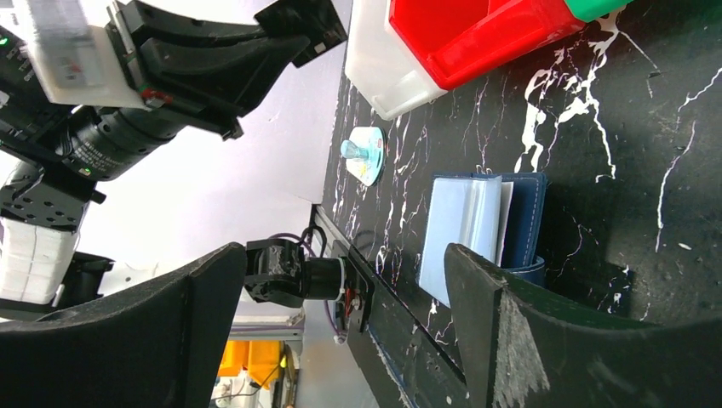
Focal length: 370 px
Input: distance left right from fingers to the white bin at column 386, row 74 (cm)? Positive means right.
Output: 3
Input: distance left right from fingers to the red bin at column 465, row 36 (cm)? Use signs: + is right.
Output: 7
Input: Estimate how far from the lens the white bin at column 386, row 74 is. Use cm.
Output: 34
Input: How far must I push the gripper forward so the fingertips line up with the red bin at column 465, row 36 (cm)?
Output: 14
